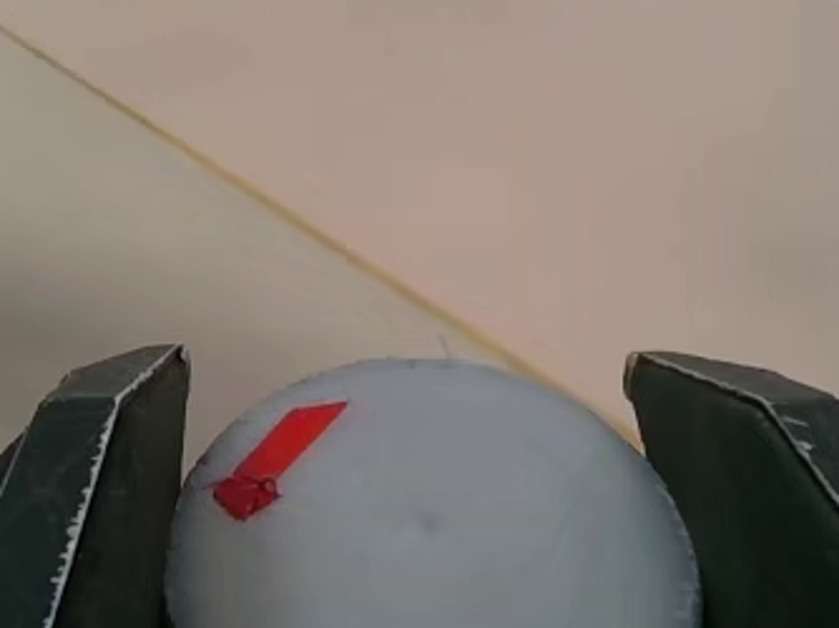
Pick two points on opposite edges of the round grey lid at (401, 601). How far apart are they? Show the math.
Real size ≈ 4.2 cm
Edges: (171, 618), (697, 581)
Apparent size = √((697 − 171)² + (618 − 581)²) = 527 px
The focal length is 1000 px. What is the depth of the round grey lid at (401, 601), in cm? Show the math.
Distance from the camera = focal length × real size ÷ apparent size = 1000 × 4.2 ÷ 527 = 8.0 cm
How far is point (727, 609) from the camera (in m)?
0.078
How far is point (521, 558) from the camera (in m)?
0.080
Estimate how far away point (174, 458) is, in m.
0.090
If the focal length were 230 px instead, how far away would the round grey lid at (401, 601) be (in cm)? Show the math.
Distance from the camera = focal length × real size ÷ apparent size = 230 × 4.2 ÷ 527 = 1.8 cm
